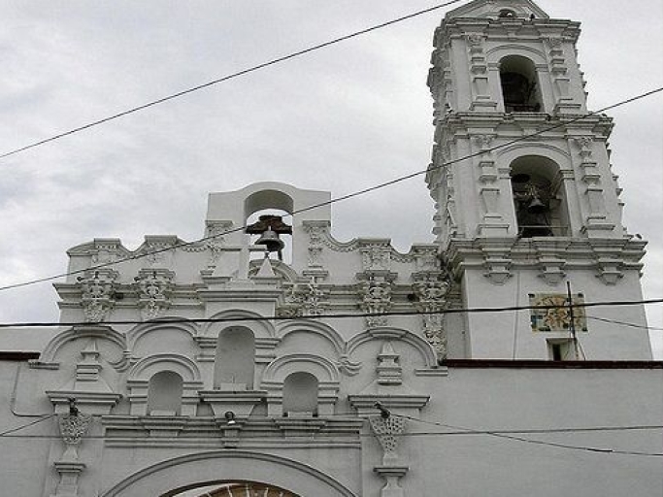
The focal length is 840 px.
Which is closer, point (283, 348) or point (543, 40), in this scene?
point (283, 348)

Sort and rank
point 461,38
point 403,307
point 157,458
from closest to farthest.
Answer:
point 157,458 → point 403,307 → point 461,38

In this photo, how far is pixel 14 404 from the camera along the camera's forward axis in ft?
39.9

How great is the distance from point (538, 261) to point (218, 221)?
7.88 m

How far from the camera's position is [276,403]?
12.1 metres

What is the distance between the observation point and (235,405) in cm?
1206

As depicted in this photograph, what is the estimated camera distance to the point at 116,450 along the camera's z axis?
11834 mm

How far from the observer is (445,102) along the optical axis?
25.1 meters

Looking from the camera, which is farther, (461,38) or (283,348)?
(461,38)

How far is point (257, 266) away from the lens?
21015 mm

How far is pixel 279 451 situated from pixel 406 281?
375 inches

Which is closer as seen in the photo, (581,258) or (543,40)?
(581,258)

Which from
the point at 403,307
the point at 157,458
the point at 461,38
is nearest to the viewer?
the point at 157,458

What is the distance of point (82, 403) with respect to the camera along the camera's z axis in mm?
12053

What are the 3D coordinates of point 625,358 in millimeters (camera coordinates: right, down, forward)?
(6658, 2494, 19066)

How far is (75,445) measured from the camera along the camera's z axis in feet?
38.7

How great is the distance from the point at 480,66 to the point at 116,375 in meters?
15.8

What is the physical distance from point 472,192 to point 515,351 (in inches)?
192

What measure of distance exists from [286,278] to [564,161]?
27.1 feet

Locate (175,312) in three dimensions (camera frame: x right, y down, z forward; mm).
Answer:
(-3717, 1513, 20029)

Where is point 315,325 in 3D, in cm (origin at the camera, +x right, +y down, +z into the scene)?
(-23, 116, 1268)

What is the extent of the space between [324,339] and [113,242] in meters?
9.91

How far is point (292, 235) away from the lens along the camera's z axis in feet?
69.5
